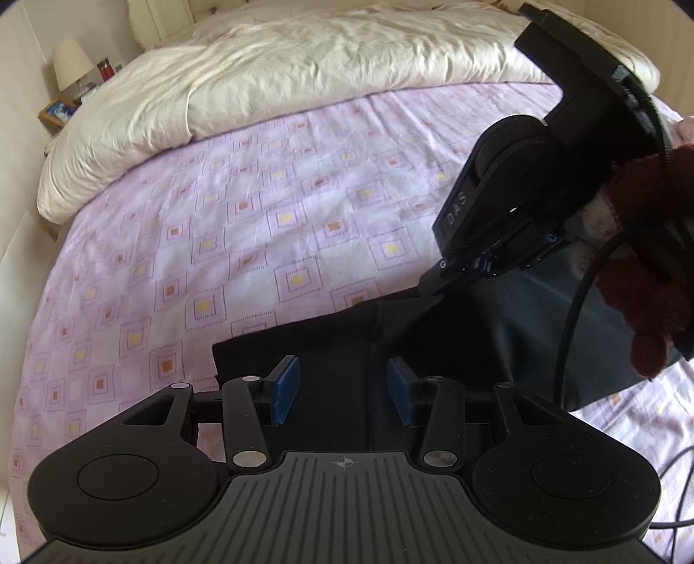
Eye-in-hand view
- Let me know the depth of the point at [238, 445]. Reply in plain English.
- The point at [238, 445] is at a depth of 2.6 in.
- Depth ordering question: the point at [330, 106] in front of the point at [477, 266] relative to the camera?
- No
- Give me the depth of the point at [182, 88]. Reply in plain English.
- From the viewpoint of this photo, the point at [182, 88] is 16.1 in away.
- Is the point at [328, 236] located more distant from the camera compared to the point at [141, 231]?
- No
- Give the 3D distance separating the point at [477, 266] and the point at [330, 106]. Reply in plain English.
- The distance from the point at [477, 266] to the point at [330, 106] is 16.9 in.
